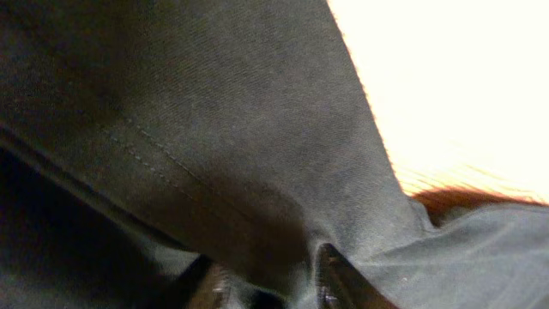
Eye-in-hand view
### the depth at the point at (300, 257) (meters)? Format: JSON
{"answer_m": 0.127}

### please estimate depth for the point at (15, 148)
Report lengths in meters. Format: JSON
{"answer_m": 0.076}

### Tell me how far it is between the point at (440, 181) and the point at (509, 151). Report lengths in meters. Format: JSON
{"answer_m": 0.062}

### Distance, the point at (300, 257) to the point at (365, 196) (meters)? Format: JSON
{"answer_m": 0.042}

